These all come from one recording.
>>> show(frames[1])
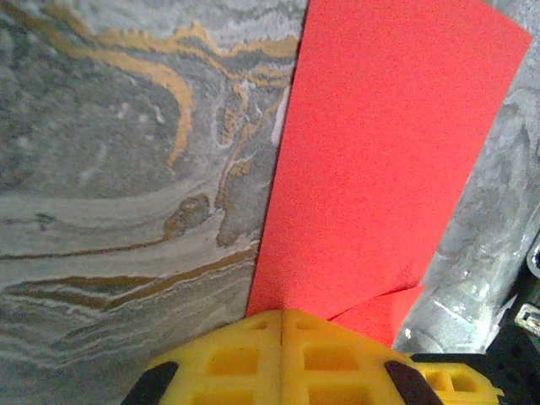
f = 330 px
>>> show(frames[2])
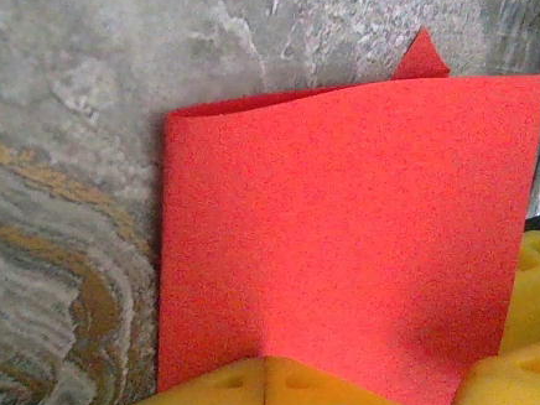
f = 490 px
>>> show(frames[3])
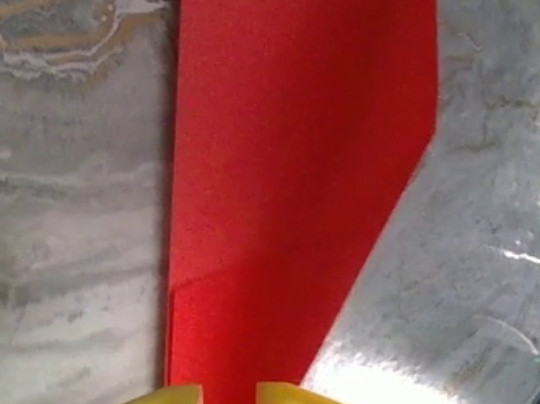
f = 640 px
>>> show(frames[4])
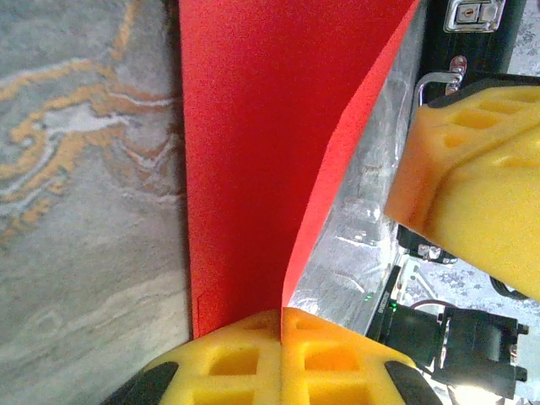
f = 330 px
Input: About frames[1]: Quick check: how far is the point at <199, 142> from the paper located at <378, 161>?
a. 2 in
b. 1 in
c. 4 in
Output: a
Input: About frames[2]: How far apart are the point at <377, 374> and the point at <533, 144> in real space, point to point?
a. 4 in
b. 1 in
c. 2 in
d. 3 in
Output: d
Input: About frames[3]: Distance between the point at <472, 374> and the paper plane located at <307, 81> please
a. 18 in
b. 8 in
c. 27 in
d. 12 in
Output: b
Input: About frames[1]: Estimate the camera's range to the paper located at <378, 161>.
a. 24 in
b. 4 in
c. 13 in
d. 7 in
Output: b
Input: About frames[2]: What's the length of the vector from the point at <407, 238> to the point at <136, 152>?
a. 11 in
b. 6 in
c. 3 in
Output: c
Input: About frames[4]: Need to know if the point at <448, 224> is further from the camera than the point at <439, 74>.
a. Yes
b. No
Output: b
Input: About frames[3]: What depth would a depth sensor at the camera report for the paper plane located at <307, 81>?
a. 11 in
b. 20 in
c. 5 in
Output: c
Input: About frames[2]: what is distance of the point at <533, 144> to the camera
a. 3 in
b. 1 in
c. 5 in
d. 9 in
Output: c
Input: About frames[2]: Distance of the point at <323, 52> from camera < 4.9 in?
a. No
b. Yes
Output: b
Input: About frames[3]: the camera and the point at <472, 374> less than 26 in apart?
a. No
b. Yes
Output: b
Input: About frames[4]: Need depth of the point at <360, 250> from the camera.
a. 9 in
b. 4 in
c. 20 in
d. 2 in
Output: a
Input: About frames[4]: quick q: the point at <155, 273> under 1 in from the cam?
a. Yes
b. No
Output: b
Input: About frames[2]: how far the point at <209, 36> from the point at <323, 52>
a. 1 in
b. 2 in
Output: a
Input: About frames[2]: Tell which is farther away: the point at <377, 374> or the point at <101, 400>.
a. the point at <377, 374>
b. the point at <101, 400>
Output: a
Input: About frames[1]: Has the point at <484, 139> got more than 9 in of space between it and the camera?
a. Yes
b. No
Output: b
